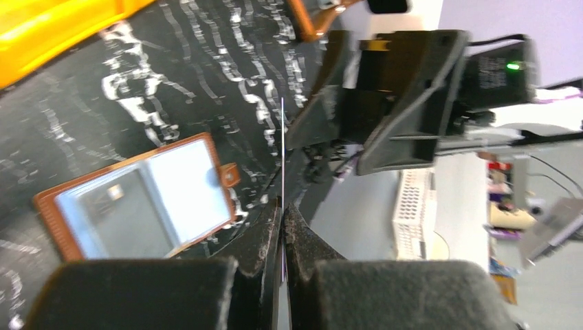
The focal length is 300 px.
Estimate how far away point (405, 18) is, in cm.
25.3
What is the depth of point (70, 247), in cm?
21.9
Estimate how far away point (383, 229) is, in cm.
81.7
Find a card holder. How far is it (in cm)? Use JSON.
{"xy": [134, 209], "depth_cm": 25.5}
